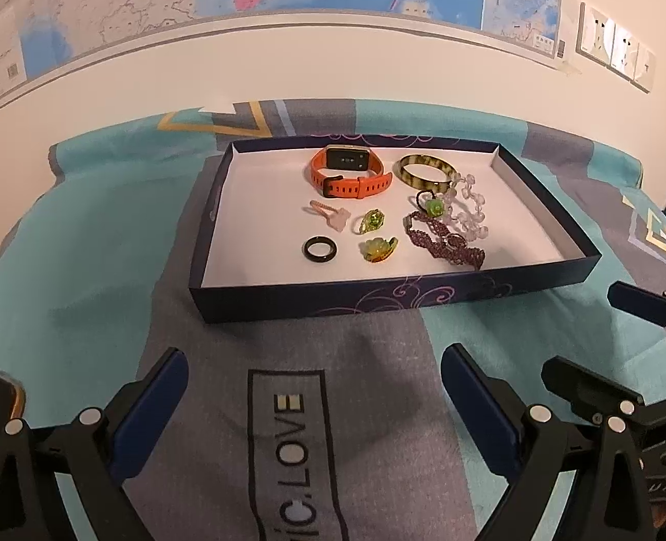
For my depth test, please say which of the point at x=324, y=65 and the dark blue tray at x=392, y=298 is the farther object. the point at x=324, y=65
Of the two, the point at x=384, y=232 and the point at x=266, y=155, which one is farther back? the point at x=266, y=155
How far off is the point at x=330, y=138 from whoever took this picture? 0.288 m
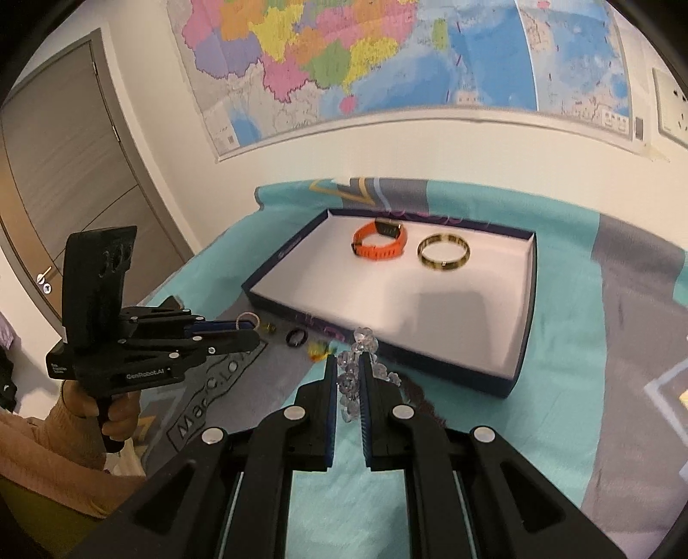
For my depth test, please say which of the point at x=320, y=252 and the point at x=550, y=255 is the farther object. the point at x=320, y=252
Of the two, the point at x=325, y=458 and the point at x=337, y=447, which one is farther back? the point at x=337, y=447
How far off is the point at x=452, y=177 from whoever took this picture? 0.327 m
